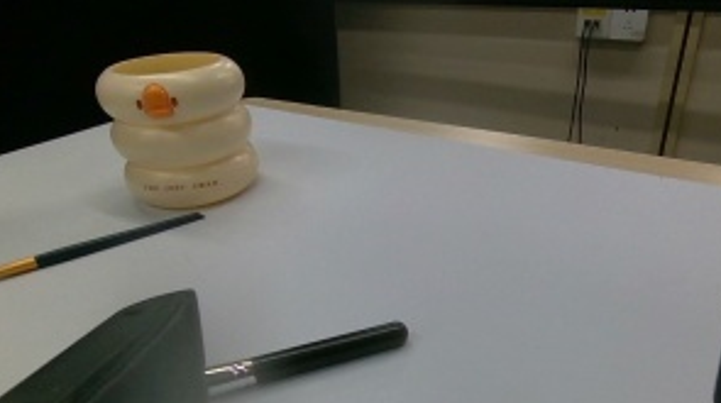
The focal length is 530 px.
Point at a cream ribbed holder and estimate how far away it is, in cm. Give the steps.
Location: (169, 96)
Edge pixels: (114, 141), (251, 117)
Size in the image = sqrt((251 - 114)^2 + (141 - 117)^2) = 139 px
Real size ≈ 9.7 cm
Distance = focal length * real size / size in the image = 530 * 9.7 / 139 = 37.0 cm
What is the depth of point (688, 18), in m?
1.25
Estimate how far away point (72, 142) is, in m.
0.56
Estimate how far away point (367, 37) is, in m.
1.65
